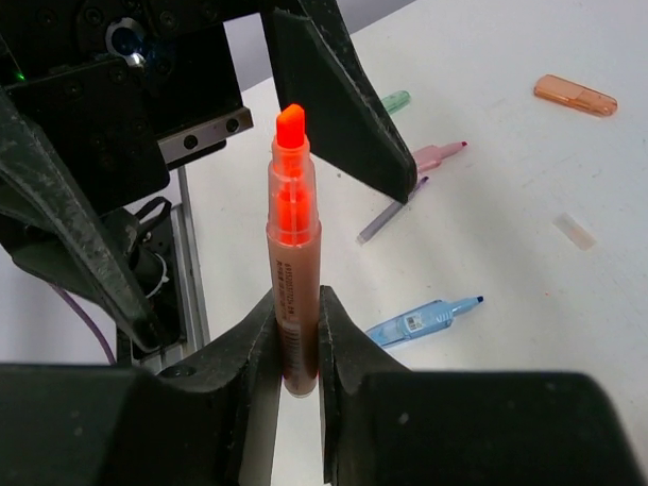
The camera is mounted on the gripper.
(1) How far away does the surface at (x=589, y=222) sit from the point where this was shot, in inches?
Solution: 15 inches
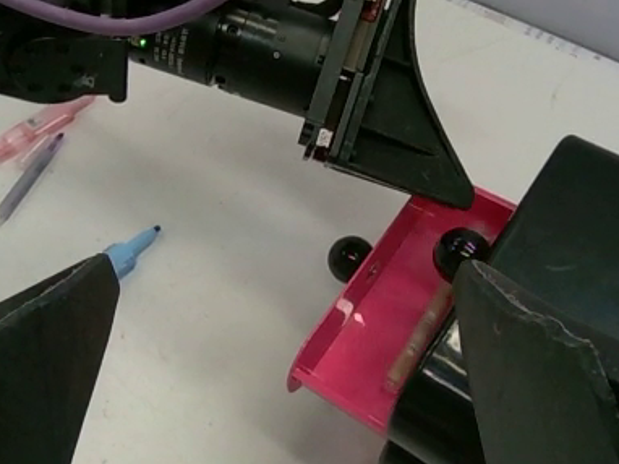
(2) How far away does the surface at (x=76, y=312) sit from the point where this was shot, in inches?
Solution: 5 inches
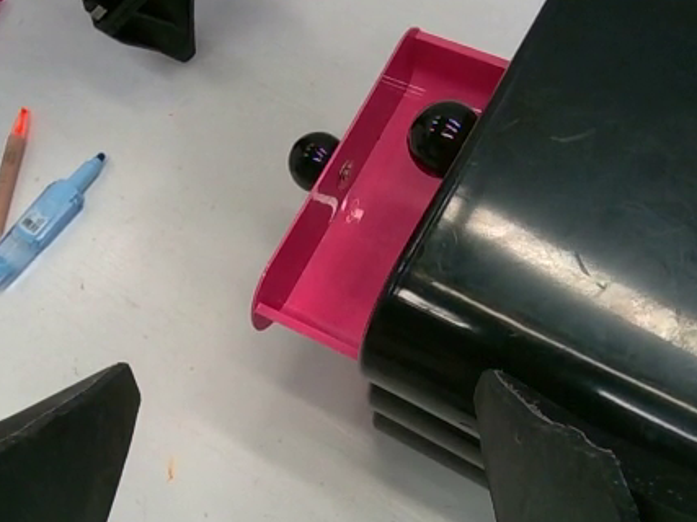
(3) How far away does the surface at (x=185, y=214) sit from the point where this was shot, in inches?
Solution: 17 inches
